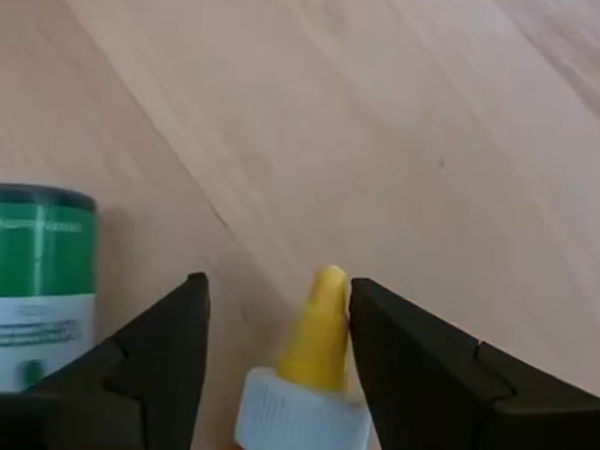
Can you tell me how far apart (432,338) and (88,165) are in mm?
96

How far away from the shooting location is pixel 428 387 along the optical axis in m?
0.075

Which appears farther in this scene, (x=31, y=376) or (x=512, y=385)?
(x=31, y=376)

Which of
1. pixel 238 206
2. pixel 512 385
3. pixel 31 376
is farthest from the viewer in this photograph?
pixel 238 206

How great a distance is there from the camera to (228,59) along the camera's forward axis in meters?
0.132

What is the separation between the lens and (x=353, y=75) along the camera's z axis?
135 millimetres

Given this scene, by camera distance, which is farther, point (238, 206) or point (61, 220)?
point (238, 206)

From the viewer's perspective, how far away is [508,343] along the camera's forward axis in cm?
13.0

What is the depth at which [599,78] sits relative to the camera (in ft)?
0.461

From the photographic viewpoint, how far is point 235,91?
0.431 ft

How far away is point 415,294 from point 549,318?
0.033 metres

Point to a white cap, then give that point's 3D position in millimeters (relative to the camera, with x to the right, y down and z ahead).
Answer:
[302, 408], at (0, 37, 101)

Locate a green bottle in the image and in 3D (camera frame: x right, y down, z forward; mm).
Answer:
(11, 291), at (-58, 13, 91)

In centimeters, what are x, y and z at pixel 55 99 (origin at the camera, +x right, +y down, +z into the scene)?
(-6.8, -3.5, 12.7)

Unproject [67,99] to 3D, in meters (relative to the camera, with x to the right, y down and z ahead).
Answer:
(-0.064, -0.035, 0.127)

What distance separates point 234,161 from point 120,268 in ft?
0.135

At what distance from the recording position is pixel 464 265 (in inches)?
5.18

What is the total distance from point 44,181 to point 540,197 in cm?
13.1

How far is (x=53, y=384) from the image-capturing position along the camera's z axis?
5.7 centimetres
